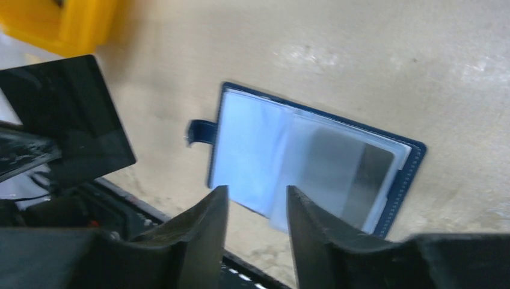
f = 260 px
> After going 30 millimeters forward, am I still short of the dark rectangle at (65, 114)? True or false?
True
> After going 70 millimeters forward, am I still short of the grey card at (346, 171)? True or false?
False
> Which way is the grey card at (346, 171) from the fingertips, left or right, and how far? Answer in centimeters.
6.2 centimeters right
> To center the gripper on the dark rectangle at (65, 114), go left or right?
Left
